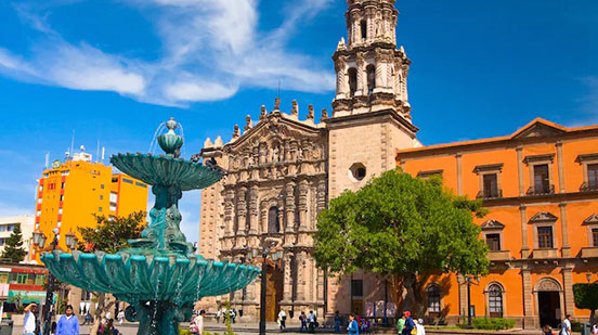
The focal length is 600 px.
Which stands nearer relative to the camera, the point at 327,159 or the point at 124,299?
the point at 124,299

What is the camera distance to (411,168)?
3790 cm

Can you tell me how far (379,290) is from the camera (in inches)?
1395

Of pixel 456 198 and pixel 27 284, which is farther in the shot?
pixel 27 284

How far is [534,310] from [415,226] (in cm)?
929

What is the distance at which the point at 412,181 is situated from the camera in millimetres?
31476

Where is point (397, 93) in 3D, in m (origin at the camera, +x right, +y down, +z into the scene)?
(6.81, -5.11, 41.06)

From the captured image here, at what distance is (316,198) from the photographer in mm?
40858

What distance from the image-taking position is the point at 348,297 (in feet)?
121

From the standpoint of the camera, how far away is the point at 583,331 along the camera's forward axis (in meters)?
17.5

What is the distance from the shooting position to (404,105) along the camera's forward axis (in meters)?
41.6

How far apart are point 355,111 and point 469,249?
13734 mm

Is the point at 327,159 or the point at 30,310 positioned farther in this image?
the point at 327,159

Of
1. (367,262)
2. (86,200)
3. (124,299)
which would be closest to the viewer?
(124,299)

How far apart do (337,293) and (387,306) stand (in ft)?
13.0

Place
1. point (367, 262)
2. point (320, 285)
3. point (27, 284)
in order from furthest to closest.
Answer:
1. point (27, 284)
2. point (320, 285)
3. point (367, 262)

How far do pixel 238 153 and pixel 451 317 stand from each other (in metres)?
20.6

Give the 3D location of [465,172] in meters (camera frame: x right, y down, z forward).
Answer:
(10.16, 0.33, 36.00)

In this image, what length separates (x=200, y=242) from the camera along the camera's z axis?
46.2 metres

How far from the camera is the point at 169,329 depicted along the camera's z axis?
11.3 m

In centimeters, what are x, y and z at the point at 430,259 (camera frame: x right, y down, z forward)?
(655, 458, 2942)

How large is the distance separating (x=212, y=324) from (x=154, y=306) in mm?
28226

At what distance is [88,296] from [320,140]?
29378 mm
